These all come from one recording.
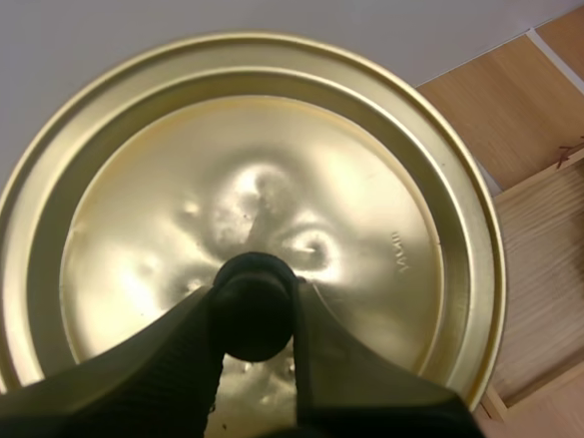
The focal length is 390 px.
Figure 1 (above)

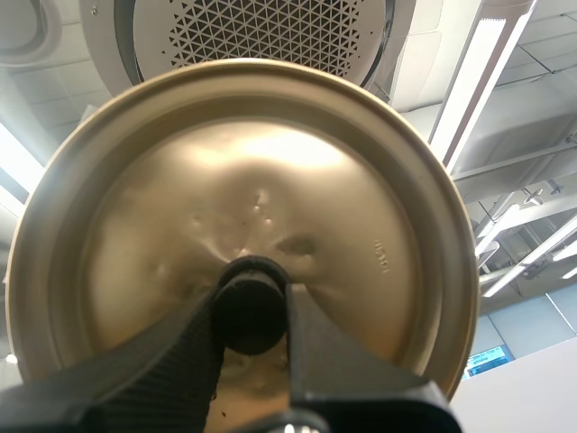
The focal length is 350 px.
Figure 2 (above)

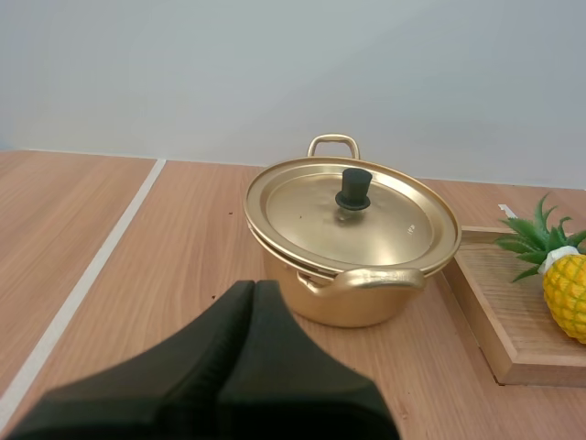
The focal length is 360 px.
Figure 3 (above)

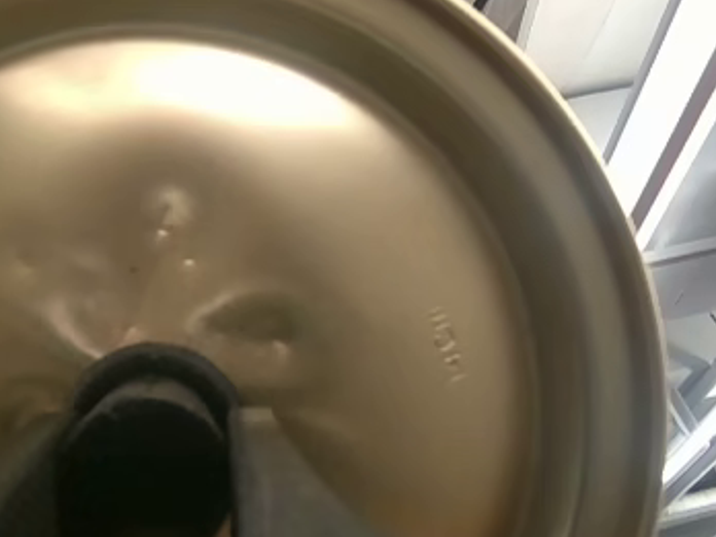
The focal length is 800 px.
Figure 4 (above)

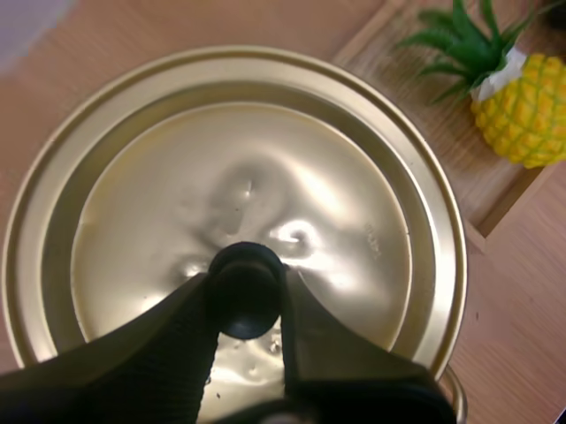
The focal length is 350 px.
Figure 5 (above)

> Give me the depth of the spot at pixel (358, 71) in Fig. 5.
Around 22.8 centimetres.
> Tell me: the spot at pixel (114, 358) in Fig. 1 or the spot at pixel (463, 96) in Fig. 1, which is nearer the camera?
Going with the spot at pixel (114, 358) in Fig. 1.
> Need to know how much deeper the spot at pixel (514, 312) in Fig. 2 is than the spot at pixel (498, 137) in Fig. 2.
Just about 266.0 centimetres.
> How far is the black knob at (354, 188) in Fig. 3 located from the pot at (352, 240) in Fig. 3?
Looks like 4.3 centimetres.
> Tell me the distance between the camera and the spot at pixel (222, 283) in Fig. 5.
Its depth is about 11.2 centimetres.
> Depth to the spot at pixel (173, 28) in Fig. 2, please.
It's about 91.8 centimetres away.
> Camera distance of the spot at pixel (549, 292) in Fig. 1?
It's 34.2 centimetres away.
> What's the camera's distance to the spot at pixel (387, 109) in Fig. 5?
It's about 14.9 centimetres away.
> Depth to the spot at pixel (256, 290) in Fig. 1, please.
Somewhere near 11.8 centimetres.
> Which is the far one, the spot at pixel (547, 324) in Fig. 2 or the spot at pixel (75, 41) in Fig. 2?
Farther: the spot at pixel (547, 324) in Fig. 2
